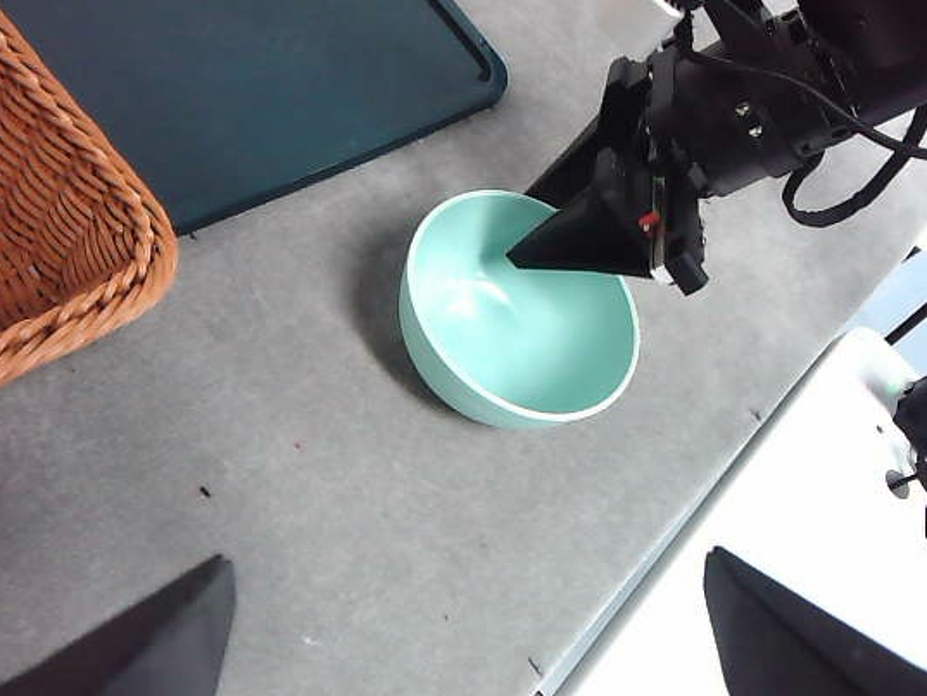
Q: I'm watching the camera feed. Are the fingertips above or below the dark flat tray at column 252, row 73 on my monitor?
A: below
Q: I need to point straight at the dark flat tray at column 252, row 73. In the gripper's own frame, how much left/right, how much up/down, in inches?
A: 4.6 to the left / 3.1 up
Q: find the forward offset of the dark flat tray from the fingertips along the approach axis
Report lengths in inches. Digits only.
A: 13.3
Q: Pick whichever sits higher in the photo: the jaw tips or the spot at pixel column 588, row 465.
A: the spot at pixel column 588, row 465
